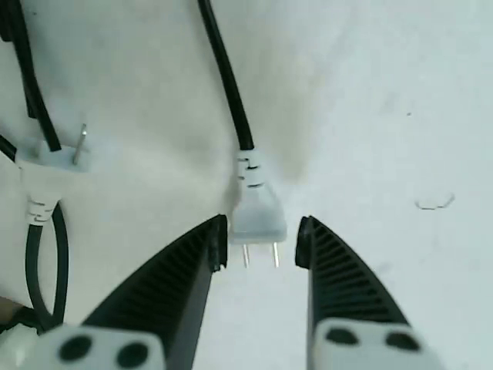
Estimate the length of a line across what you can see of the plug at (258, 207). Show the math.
Actual size ≈ 1.8 cm
Opposite edges: (235, 207), (282, 207)
Apparent size = 282 - 235 = 47 px
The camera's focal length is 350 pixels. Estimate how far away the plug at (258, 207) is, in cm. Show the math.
Depth = focal length * actual size / apparent size = 350 * 1.8 / 47 = 13.4 cm
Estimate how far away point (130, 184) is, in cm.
13.9
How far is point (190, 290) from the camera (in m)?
0.09
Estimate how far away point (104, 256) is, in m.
0.16
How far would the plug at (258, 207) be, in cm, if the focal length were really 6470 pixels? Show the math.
Depth = focal length * actual size / apparent size = 6470 * 1.8 / 47 = 247.8 cm
